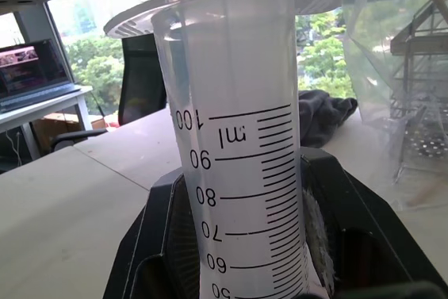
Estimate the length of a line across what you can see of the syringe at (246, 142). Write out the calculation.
Real size: about 3.2 cm
Endpoints: (180, 152), (298, 135)
Apparent size = sqrt((298 - 180)^2 + (152 - 135)^2) = 119 px
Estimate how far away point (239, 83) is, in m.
0.072
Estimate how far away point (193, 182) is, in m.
0.082
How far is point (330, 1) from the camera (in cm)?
8.8
